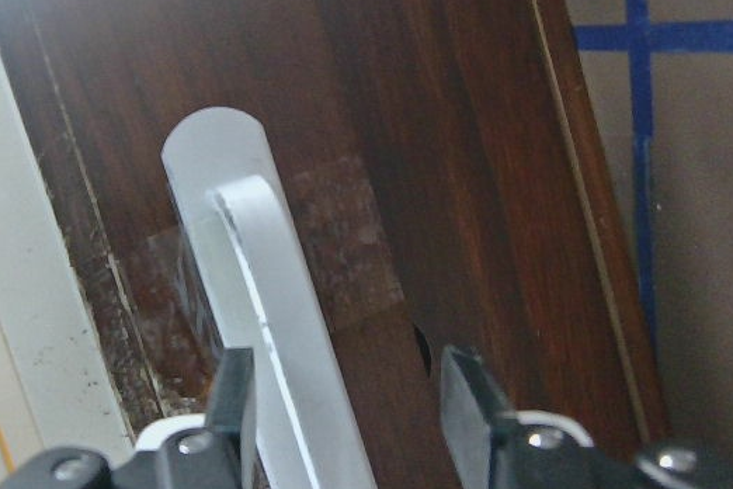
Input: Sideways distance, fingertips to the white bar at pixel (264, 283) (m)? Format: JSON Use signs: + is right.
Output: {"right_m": -0.022}
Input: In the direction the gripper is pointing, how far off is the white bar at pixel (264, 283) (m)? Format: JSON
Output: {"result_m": 0.024}
